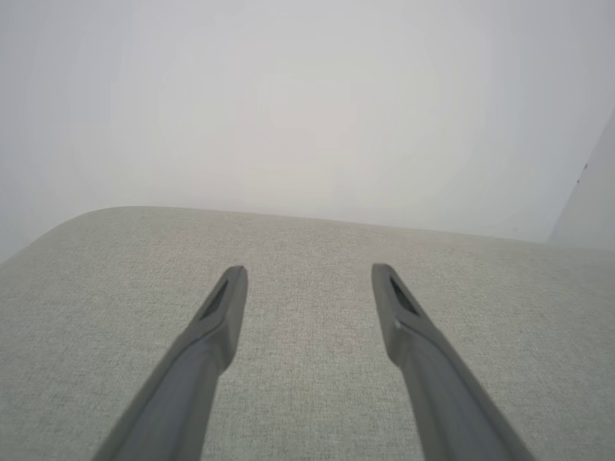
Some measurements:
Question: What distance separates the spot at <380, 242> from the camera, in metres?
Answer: 0.452 m.

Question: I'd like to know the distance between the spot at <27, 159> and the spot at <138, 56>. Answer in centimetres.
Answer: 33.7 cm.

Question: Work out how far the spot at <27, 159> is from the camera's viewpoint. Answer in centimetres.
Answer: 65.0 cm.

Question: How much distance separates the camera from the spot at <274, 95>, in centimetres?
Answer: 60.4 cm.

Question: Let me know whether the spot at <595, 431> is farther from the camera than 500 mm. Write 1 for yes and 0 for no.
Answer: 0

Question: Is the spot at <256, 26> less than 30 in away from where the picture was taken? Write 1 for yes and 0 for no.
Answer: 1

